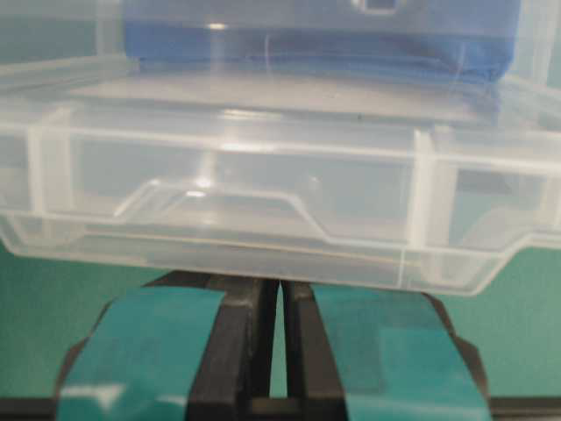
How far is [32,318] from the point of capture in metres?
0.310

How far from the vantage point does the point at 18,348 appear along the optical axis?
1.037 ft

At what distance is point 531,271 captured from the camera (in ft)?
0.865

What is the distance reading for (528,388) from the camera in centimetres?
27.7

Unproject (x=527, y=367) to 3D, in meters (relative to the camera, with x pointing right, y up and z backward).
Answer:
(0.126, -0.079, -0.273)

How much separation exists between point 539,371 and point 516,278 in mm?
49

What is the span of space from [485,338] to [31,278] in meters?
0.240

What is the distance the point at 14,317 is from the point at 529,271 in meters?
0.273

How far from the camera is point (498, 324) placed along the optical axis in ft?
0.894

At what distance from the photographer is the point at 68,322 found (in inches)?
12.02

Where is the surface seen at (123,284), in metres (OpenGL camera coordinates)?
(-0.078, -0.041, -0.295)

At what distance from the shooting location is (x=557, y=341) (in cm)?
26.8

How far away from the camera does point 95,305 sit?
30.1 centimetres

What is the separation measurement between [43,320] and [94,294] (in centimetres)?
3.7

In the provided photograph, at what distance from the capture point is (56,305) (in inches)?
11.98

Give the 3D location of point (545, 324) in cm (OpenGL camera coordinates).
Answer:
(13.2, -5.7, -26.7)
